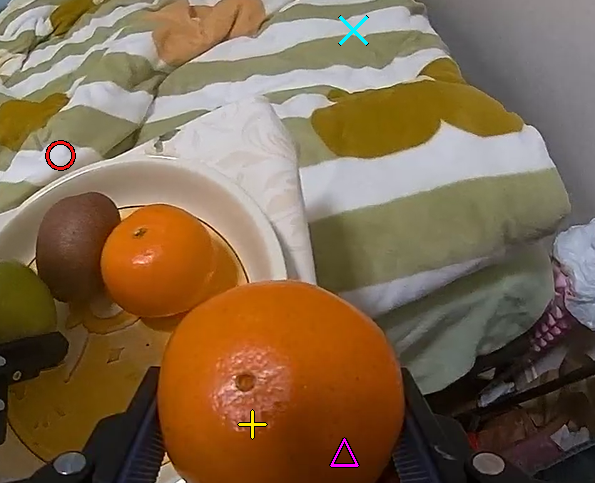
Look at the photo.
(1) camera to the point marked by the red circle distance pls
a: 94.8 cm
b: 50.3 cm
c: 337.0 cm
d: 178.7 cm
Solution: b: 50.3 cm
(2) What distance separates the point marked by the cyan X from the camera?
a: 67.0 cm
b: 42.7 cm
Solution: a: 67.0 cm
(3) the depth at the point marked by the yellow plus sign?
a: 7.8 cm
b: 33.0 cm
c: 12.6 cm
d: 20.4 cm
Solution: a: 7.8 cm
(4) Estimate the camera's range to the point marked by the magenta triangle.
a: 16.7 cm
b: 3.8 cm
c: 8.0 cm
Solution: c: 8.0 cm
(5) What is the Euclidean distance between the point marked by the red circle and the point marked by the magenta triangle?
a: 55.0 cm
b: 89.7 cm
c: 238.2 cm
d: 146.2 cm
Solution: a: 55.0 cm
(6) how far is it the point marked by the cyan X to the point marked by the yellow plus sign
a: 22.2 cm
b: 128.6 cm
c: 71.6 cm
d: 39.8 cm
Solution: c: 71.6 cm
